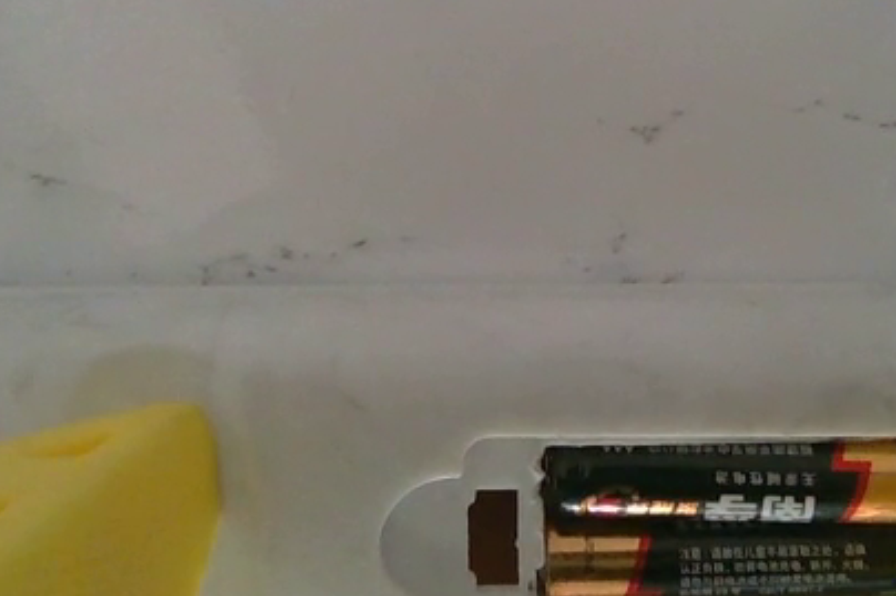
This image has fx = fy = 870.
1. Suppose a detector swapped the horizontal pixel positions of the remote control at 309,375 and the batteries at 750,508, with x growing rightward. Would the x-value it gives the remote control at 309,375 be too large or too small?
too large
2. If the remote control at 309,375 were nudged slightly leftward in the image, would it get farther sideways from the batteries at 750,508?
yes
